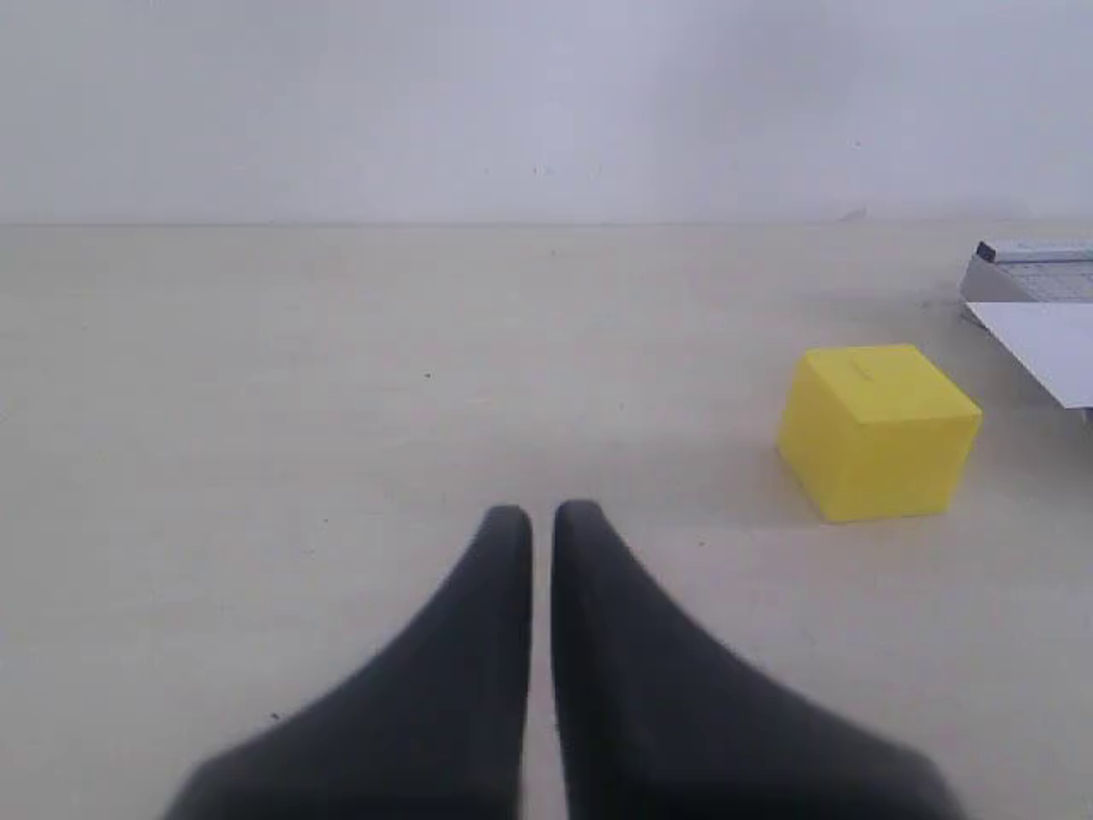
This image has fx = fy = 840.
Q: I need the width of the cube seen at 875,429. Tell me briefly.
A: About 89 mm across.
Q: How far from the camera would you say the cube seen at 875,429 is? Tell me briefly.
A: That's 364 mm.
